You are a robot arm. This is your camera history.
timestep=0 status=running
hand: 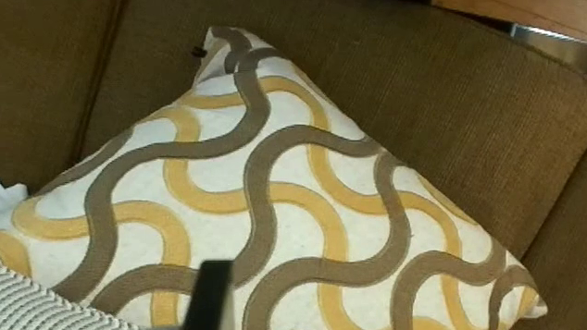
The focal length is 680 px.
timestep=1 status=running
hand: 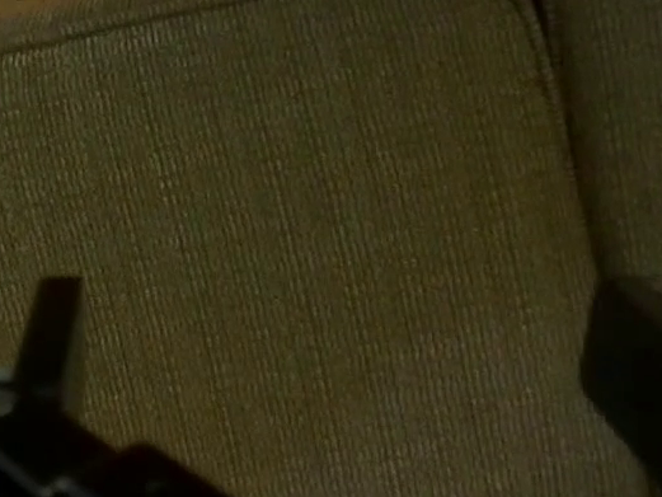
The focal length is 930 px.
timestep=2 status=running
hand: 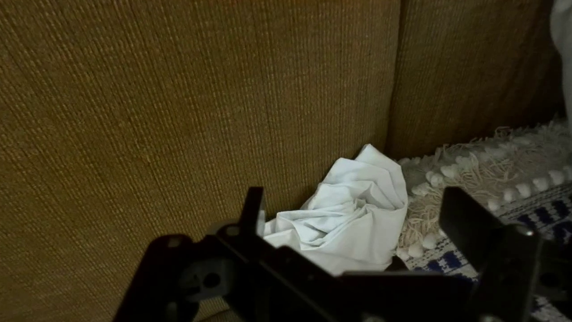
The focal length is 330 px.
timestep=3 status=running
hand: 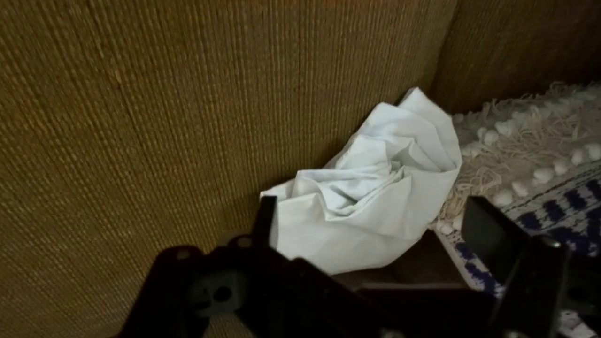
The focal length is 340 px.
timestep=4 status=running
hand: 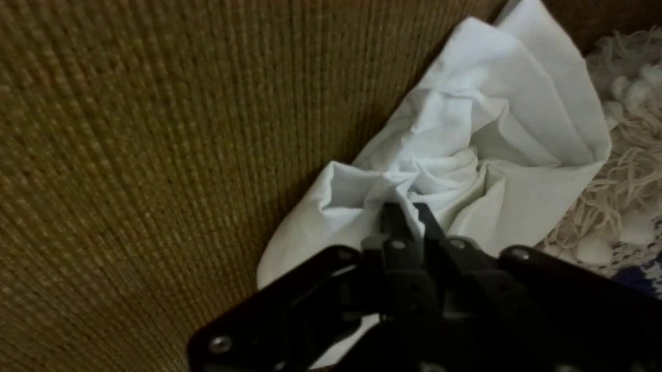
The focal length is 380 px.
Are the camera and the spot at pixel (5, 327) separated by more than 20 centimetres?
No
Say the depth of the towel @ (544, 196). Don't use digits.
Nineteen centimetres
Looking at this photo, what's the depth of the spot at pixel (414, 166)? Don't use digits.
Sixteen centimetres
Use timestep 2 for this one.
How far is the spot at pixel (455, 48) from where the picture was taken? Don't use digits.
Thirty-four centimetres
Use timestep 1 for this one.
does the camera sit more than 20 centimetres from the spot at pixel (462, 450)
Yes
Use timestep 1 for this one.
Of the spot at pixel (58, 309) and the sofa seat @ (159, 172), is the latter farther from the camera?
Yes
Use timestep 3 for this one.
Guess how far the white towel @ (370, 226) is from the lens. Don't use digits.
Thirty-four centimetres
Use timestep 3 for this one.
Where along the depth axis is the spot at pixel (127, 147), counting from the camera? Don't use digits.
Twenty-three centimetres
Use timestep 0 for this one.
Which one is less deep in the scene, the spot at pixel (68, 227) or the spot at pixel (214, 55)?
The spot at pixel (68, 227)
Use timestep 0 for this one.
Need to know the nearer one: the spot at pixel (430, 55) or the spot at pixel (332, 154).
The spot at pixel (332, 154)
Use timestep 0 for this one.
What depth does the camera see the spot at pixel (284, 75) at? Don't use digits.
Sixty-six centimetres
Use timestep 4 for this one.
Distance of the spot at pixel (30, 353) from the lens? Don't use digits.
Fifteen centimetres
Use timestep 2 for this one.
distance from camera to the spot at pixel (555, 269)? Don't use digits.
Eleven centimetres
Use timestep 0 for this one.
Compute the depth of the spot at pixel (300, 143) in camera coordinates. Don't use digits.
Sixty centimetres
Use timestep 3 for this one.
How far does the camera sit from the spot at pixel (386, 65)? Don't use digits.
Twenty-seven centimetres
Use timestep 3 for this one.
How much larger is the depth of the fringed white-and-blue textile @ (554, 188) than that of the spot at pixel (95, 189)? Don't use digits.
Six centimetres
